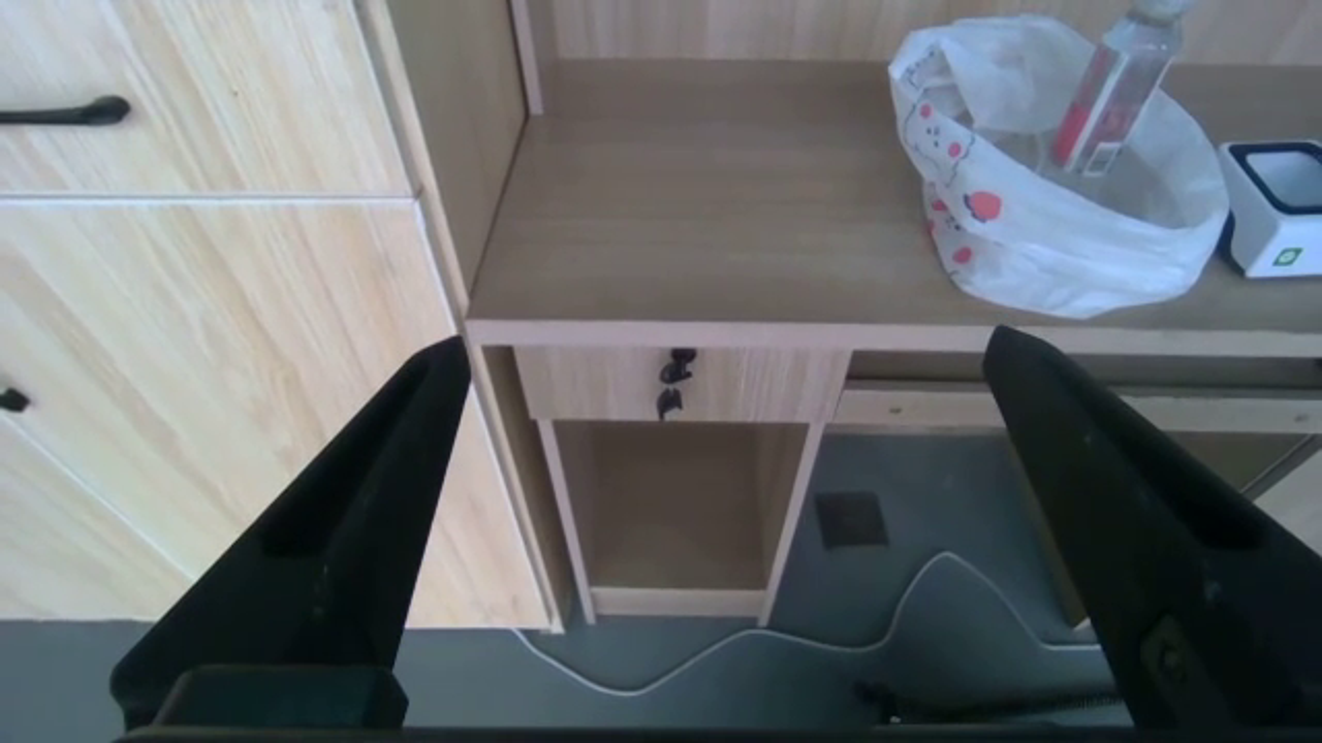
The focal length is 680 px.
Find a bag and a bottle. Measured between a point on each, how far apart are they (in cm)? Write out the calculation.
Bag: pixel (1062, 256), depth: about 51.6 cm
Bottle: pixel (1141, 44), depth: about 53.6 cm
Difference across the image: about 19.0 cm
Depth difference = 53.6 - 51.6 = 2.0 cm
Straight-line distance = sqrt(difference across the image^2 + depth difference^2) = sqrt(19.0^2 + 2.0^2) = 19.1 cm
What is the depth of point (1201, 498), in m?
0.087
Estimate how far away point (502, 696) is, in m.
1.012
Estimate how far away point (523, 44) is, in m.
0.687
